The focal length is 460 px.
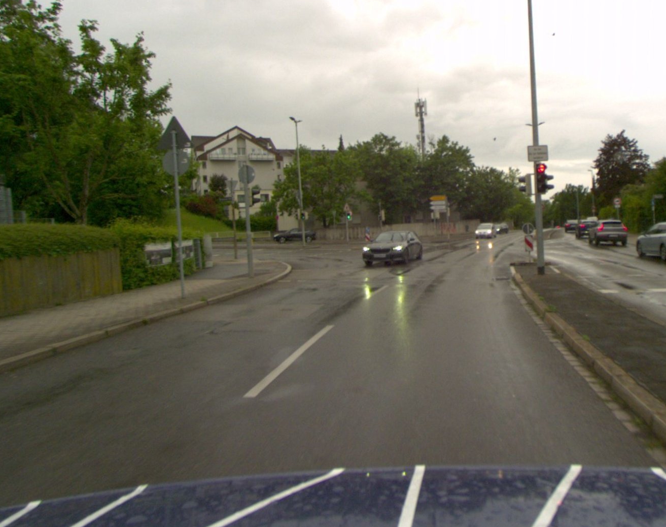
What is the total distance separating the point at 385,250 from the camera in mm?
19529

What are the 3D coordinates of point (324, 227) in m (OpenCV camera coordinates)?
(-0.40, -4.28, 55.75)

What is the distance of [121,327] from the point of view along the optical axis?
8852 mm

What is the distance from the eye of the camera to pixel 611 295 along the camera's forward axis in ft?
31.5

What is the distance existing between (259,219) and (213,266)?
57.8 m

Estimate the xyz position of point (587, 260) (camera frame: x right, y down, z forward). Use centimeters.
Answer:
(1076, -9, 1781)

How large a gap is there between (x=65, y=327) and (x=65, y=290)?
2.50 m

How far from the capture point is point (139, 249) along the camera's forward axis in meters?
14.3

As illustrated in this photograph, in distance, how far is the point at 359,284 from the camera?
1423cm

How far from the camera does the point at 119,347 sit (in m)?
7.86

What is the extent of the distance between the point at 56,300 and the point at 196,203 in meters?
67.9

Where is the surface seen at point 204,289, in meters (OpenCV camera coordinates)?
(-3.47, 0.68, 14.20)

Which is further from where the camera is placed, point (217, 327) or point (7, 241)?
point (7, 241)

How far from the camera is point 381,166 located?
197 ft

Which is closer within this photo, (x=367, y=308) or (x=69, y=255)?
(x=367, y=308)

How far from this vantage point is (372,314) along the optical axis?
30.2 ft

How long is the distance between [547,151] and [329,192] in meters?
44.6

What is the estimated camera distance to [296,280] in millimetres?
16260

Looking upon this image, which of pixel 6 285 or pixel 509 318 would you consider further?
pixel 6 285

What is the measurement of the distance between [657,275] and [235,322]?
464 inches

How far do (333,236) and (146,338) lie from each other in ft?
158

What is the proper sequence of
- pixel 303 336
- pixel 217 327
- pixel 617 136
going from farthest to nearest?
pixel 617 136 > pixel 217 327 > pixel 303 336

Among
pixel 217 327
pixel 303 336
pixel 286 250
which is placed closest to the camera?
pixel 303 336
